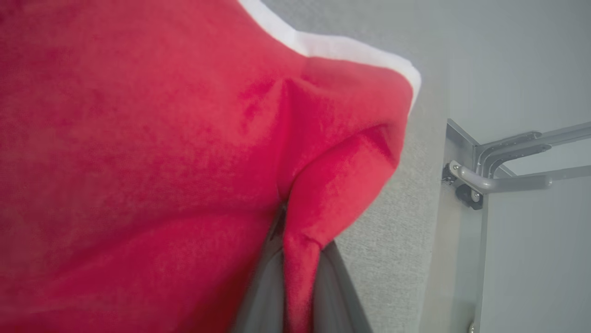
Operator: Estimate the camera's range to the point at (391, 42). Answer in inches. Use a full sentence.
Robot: The range from the camera to the point at (391, 42) is 7.7 inches.
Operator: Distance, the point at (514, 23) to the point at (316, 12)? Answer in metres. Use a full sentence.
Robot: The real-world distance between the point at (514, 23) and the point at (316, 12) is approximately 0.523 metres.
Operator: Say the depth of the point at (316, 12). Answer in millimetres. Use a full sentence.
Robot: Looking through the camera, the point at (316, 12) is about 153 millimetres away.
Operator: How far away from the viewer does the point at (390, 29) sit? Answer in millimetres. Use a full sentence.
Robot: Along the camera's viewing axis, the point at (390, 29) is 200 millimetres out.
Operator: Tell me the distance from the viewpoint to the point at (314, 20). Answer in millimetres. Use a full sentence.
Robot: The camera is separated from the point at (314, 20) by 150 millimetres.
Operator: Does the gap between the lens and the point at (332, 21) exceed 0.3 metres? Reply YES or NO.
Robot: NO.
